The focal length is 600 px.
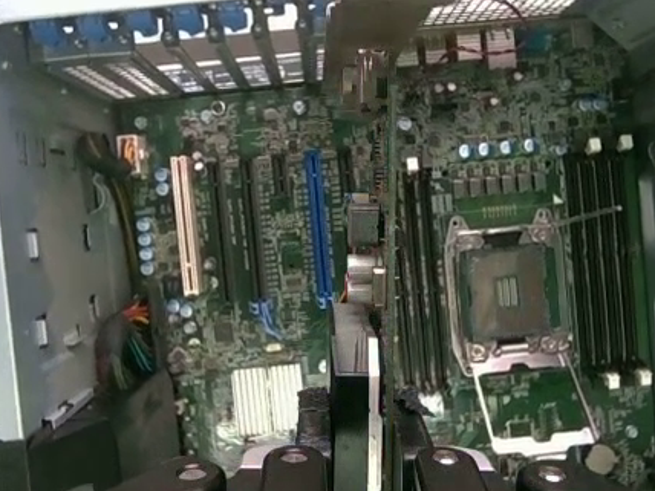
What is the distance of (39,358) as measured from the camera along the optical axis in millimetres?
260

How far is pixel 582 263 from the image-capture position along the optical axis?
38.4 centimetres

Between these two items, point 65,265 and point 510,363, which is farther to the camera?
point 510,363

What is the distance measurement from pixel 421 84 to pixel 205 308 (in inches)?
7.71

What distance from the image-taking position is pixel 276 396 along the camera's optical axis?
1.258 feet

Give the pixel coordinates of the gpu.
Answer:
(361, 386)

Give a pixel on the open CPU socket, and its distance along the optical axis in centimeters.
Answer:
(507, 292), 38.4 centimeters

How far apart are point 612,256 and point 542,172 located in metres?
0.07

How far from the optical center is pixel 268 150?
0.38 m

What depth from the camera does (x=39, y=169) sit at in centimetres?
27.4

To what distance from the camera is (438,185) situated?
382 mm

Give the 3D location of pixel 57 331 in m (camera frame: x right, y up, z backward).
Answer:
(-0.125, -0.039, -0.279)

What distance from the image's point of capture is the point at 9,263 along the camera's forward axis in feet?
0.79

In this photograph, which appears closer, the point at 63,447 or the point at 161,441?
the point at 63,447

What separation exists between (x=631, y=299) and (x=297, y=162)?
0.756 feet

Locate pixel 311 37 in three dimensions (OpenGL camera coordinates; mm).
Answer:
(-7, 96, -275)

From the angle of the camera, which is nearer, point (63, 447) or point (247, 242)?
point (63, 447)

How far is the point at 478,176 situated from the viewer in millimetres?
380

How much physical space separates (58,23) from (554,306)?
1.056 ft
